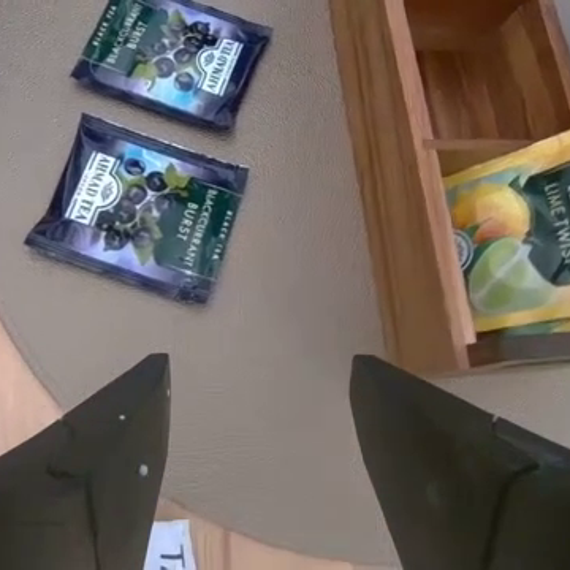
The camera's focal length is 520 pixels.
What distance is the yellow-green tea packet near (548, 263) from the robot's fingertips? Answer in a sentence. I estimate 12.5 cm.
Determine the lateral and vertical displacement of the end effector required to align it with the wooden tray near (461, 87) in the gripper's frame. Reply in plain English. 10.6 cm to the right and 5.9 cm up to line up with the wooden tray near (461, 87).
From the tips of the fingers, how far forward along the approach axis is the wooden tray near (461, 87)? Tell me briefly. Around 17.1 cm forward.
